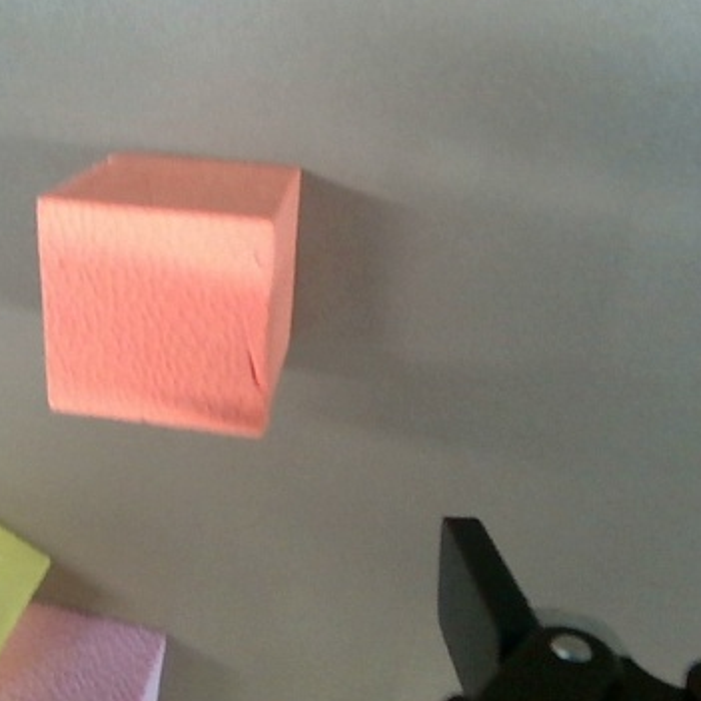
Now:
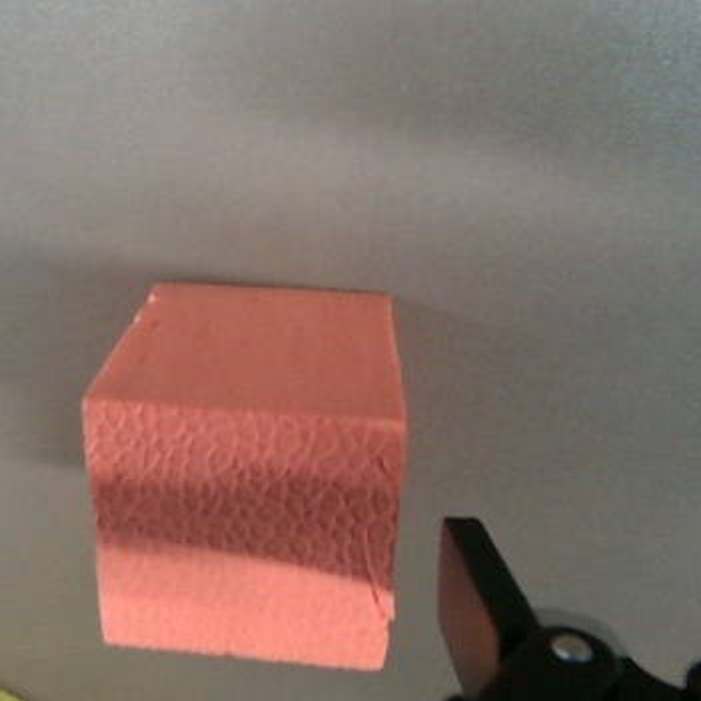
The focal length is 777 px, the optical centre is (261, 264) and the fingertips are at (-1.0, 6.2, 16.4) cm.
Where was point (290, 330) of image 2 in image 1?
[210, 177]
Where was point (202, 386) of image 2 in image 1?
[129, 197]
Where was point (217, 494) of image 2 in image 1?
[135, 280]
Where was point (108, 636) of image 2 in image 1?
[52, 401]
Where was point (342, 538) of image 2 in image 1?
[228, 319]
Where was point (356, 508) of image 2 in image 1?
[238, 294]
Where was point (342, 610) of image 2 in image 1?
[227, 380]
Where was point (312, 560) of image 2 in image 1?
[205, 338]
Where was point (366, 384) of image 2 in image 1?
[255, 205]
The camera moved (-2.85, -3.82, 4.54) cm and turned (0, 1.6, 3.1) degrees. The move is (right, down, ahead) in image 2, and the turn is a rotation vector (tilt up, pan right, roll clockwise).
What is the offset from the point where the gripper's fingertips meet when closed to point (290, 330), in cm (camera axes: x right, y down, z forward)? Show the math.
Match in image 1: (210, 177)
Lens distortion: small
With the camera's turn undone = (210, 177) rotated by (0, -1.6, -3.1) degrees = (184, 180)
Shift in y = 180 − 330 = -150 px
Pixels from centre = 180 − 264 = -84 px
Depth = (focal length × move down − pixels from centre × move ahead) / shift = (777 × (-3.82) − (-84) × 4.54) / (-150) = (-2968.14 − (-381.36)) / (-150) = -2586.78 / (-150) = 17.2 cm
Right of the camera = (x − centre x) × depth / focal length = (290 − 261) × 17.2 / 777 = 0.6 cm
Down from the camera = (y − centre y) × depth / focal length = (330 − 264) × 17.2 / 777 = 1.5 cm
Offset = (right, down, depth) − fingertips = (0.6, 1.5, 17.2) − (-1.0, 6.2, 16.4) = (1.6, -4.7, 0.8) cm
Between the fingers? no
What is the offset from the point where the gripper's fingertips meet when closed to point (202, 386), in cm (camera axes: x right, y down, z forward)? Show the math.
Match in image 1: (129, 197)
Lens distortion: small
With the camera's turn undone = (129, 197) rotated by (0, -1.6, -3.1) degrees = (103, 205)
Shift in y = 205 − 386 = -181 px
Pixels from centre = 205 − 264 = -59 px
Depth = (focal length × move down − pixels from centre × move ahead) / shift = (777 × (-3.82) − (-59) × 4.54) / (-181) = (-2968.14 − (-267.86)) / (-181) = -2700.28 / (-181) = 14.9 cm
Right of the camera = (x − centre x) × depth / focal length = (202 − 261) × 14.9 / 777 = -1.1 cm
Down from the camera = (y − centre y) × depth / focal length = (386 − 264) × 14.9 / 777 = 2.3 cm
Offset = (right, down, depth) − fingertips = (-1.1, 2.3, 14.9) − (-1.0, 6.2, 16.4) = (-0.1, -3.9, -1.5) cm
Between the fingers? no
